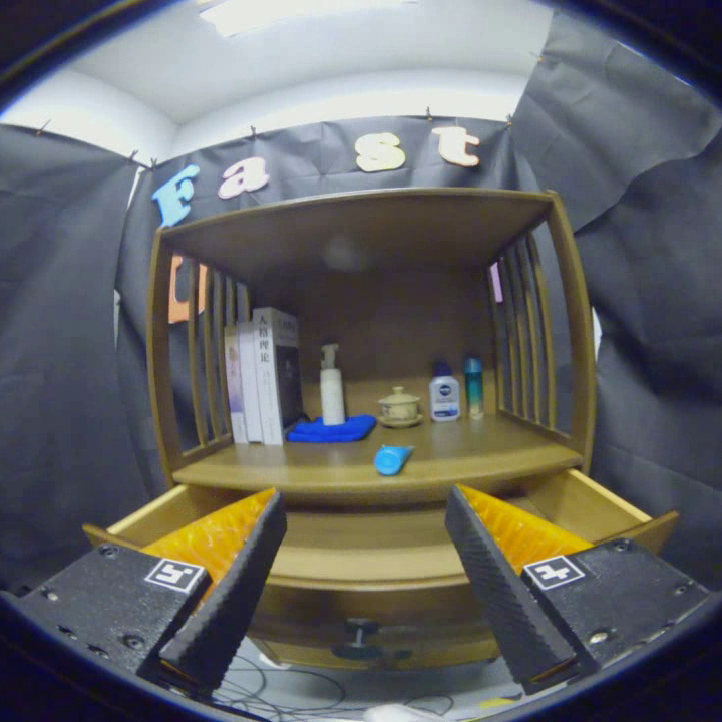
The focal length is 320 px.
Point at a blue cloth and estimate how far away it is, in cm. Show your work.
Position in the image: (313, 432)
Endpoints: (288, 435), (374, 426)
Size in the image = sqrt((374 - 288)^2 + (435 - 426)^2) = 86 px
Physical size: about 15.5 cm
Distance = focal length * physical size / size in the image = 320 * 15.5 / 86 = 57.7 cm
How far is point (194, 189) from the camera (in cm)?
98.1
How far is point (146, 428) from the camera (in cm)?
103.3
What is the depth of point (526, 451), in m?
0.364
